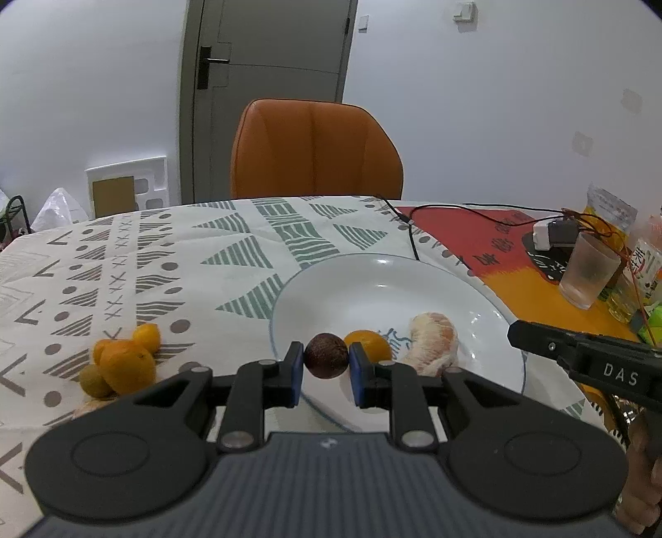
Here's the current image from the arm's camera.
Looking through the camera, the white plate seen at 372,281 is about 12 inches away.
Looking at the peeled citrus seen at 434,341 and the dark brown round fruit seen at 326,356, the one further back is the peeled citrus.
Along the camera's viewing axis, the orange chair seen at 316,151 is 30 inches out.
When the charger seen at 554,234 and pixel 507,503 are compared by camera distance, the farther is the charger seen at 554,234.
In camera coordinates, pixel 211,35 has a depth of 43 inches.
